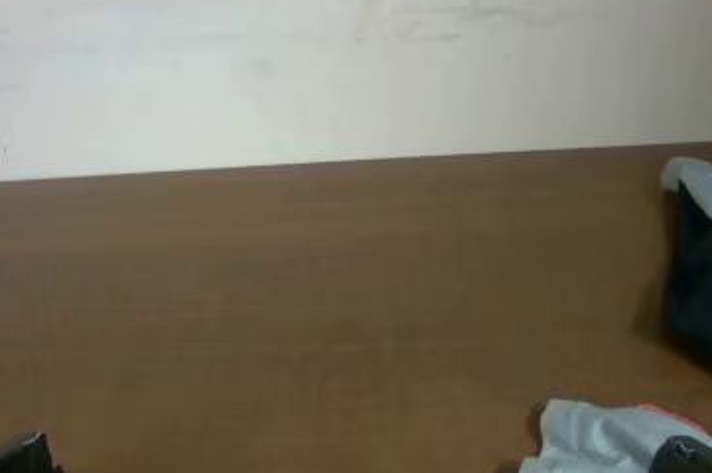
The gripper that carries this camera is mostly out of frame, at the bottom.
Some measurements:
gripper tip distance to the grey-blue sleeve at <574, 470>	7.9 inches
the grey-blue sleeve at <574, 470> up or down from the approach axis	down
